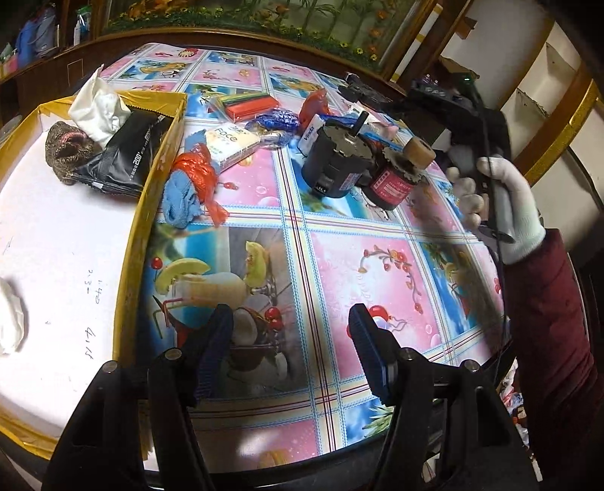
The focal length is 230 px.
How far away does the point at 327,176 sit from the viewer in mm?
207

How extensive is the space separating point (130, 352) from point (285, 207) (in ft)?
0.529

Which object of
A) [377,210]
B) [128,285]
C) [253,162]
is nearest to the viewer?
[128,285]

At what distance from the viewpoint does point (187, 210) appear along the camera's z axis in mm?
147

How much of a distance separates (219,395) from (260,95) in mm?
334

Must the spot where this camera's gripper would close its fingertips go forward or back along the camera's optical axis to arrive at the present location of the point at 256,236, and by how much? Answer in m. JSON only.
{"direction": "forward", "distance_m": 0.045}

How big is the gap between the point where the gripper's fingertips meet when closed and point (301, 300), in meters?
0.031

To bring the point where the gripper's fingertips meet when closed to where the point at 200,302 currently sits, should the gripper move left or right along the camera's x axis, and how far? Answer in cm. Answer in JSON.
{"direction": "left", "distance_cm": 5.6}

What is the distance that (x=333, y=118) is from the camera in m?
0.225

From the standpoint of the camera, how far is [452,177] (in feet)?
0.634

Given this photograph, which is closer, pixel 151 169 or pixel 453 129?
pixel 151 169

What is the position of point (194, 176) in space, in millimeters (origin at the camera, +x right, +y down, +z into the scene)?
(-68, -51, 150)

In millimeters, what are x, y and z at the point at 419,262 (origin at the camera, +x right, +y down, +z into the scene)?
(142, 16, 227)

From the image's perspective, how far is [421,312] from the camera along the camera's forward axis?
191 mm

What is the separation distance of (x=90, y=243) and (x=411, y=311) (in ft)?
0.883

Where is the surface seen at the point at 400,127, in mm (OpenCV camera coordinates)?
(268, -295, 469)

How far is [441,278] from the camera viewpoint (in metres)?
0.229

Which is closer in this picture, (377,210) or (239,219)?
(239,219)

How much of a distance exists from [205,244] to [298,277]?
70mm

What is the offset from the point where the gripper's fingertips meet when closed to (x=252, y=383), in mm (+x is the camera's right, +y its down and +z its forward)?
(-22, 45, -11)

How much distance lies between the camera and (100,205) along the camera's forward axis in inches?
5.36

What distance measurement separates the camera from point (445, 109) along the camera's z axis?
0.554 feet

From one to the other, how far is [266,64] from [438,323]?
0.612 m

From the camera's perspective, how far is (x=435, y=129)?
1.256m

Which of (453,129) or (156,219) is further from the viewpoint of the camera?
(453,129)

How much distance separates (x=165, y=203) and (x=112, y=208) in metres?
0.056

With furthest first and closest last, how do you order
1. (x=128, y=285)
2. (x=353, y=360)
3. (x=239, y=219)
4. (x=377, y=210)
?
(x=377, y=210)
(x=239, y=219)
(x=353, y=360)
(x=128, y=285)
